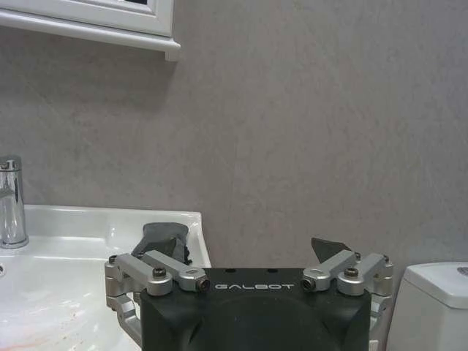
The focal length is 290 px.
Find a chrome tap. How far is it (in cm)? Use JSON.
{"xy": [12, 206], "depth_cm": 56.1}
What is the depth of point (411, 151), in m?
0.828
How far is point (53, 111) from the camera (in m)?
0.618
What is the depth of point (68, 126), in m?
0.630
